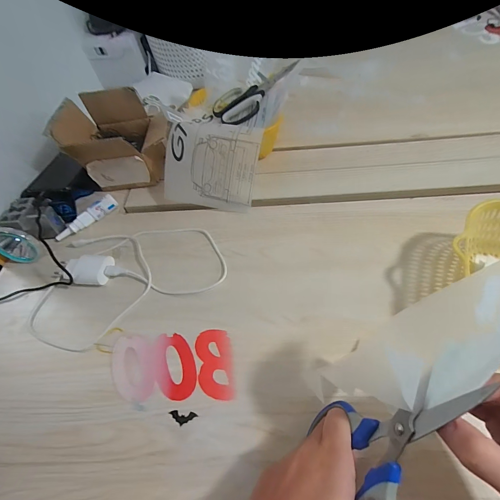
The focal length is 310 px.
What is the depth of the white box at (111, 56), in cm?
70.2
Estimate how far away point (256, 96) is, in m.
0.551
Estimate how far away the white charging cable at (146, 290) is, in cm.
43.7
